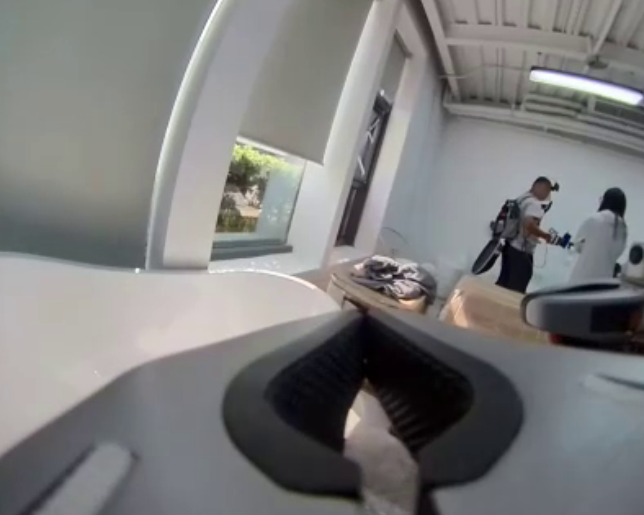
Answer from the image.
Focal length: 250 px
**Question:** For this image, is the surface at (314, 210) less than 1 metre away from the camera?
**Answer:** no

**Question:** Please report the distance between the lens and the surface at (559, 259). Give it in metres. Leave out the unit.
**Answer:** 2.28

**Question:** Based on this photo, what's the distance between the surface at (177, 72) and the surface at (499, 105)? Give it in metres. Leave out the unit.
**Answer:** 3.54

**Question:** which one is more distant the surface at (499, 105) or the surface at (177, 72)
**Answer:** surface at (499, 105)

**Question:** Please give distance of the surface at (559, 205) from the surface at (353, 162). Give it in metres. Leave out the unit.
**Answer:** 2.84

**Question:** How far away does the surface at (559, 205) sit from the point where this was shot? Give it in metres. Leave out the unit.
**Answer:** 2.20

